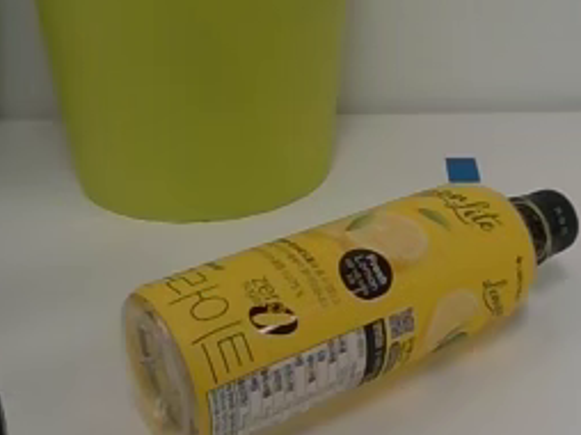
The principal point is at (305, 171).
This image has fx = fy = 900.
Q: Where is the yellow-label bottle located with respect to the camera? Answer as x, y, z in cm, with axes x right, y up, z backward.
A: (-3.1, -6.1, -29.2)
